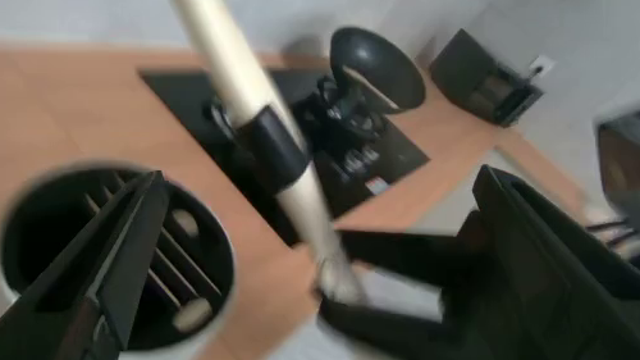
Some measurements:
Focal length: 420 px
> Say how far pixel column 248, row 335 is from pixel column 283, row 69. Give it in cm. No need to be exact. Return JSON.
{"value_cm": 68}
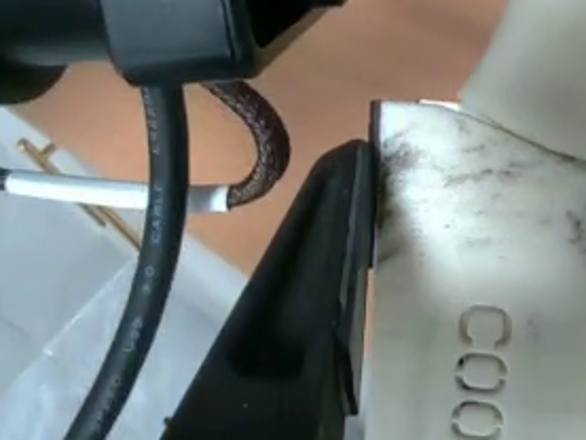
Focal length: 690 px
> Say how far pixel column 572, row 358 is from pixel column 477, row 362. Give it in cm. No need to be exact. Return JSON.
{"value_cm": 2}
